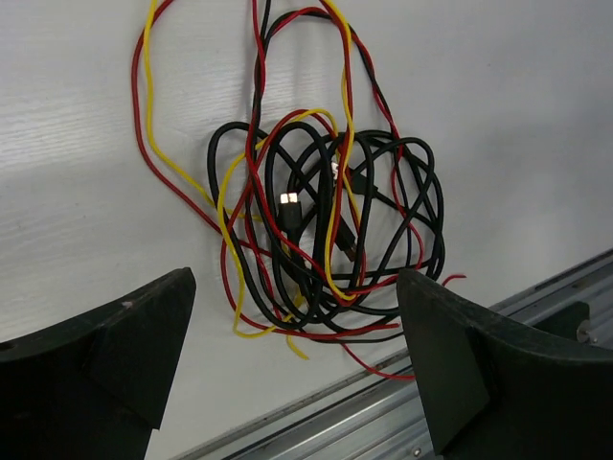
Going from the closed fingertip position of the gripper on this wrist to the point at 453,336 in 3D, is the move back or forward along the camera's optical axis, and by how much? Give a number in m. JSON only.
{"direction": "back", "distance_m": 0.055}

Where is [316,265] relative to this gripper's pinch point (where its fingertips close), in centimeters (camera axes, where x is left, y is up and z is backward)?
(-1.1, -0.4, -10.0)

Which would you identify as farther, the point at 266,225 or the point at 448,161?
the point at 448,161

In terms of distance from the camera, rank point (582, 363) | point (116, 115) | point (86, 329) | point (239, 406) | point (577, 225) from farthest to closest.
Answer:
point (577, 225) → point (239, 406) → point (116, 115) → point (86, 329) → point (582, 363)

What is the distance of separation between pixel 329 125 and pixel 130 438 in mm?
216

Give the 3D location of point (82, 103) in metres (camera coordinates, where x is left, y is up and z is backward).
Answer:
(0.130, 0.076, -0.214)

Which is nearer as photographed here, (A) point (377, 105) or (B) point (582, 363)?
(B) point (582, 363)

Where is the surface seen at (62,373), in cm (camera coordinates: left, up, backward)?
(4.8, -2.7, -7.2)

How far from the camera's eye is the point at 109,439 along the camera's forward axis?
0.292 ft

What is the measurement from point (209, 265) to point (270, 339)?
0.256ft

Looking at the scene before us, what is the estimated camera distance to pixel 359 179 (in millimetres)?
295

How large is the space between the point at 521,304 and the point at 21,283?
0.456 m

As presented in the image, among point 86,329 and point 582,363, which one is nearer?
point 582,363

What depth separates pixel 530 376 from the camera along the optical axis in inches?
2.44

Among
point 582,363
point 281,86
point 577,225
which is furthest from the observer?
point 577,225

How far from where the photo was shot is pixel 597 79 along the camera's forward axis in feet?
1.323

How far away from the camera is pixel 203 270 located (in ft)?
0.853

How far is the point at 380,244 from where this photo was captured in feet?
1.046

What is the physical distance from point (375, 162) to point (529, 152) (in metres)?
0.189

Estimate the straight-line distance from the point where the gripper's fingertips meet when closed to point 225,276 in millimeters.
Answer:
126

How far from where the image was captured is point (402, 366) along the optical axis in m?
0.356

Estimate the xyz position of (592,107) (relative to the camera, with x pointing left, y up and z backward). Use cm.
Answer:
(-31.2, 14.1, -40.9)

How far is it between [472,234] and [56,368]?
36.1 centimetres

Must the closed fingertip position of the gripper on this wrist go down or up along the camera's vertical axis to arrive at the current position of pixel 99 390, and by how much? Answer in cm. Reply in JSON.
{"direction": "down", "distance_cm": 1.9}

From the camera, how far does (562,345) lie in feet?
0.241

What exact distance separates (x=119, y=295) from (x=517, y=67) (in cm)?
39.2

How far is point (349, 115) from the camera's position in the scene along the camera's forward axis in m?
0.267
